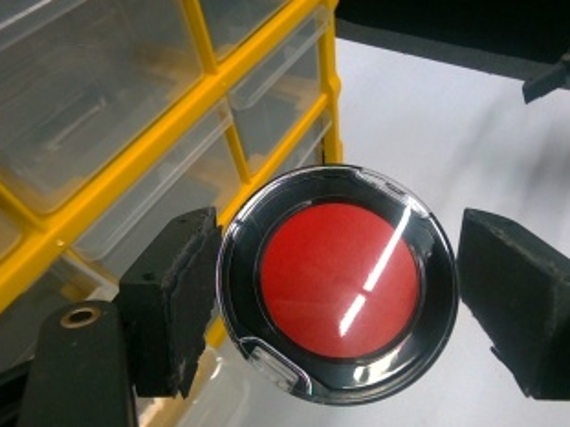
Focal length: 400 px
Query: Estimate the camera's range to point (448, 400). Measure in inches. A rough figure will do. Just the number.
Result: 12
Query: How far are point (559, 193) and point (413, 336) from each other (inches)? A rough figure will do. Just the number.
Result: 17
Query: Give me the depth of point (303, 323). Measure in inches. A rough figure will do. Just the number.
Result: 3
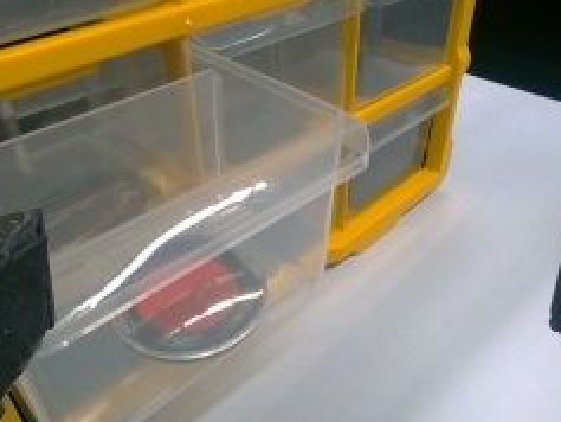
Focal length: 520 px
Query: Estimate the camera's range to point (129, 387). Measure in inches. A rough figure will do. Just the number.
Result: 7
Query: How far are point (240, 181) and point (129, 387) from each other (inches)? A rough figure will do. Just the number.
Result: 3
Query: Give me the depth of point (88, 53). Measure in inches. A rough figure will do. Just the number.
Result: 7
